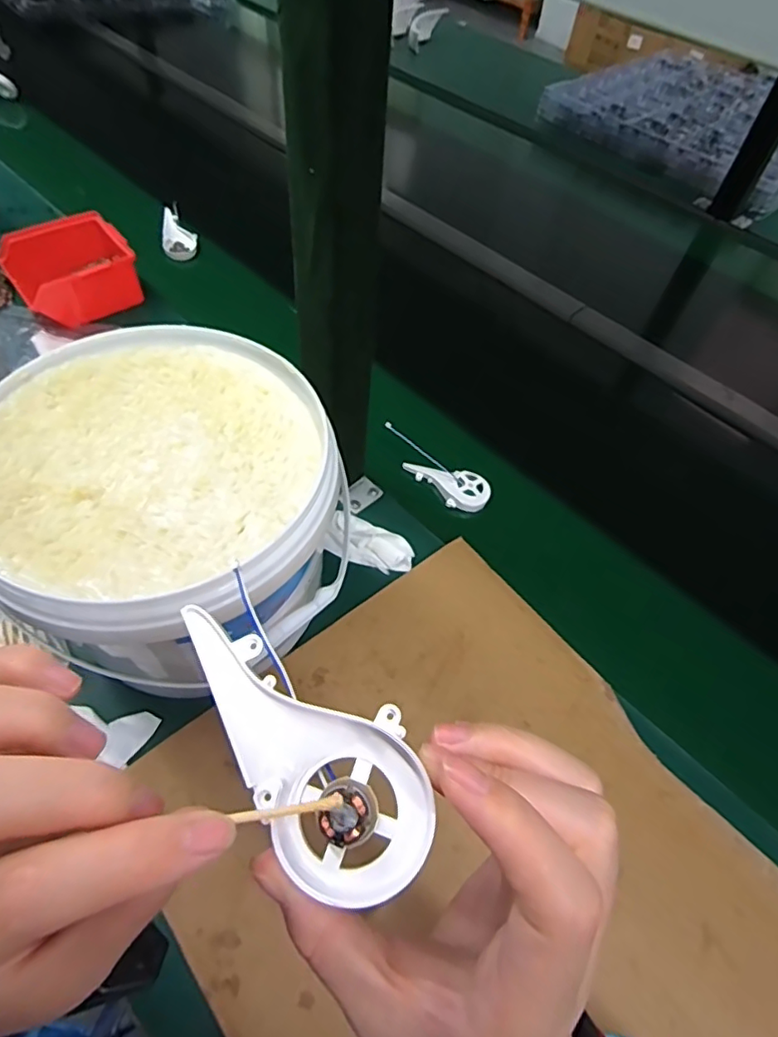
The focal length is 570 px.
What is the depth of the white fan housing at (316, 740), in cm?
16.1
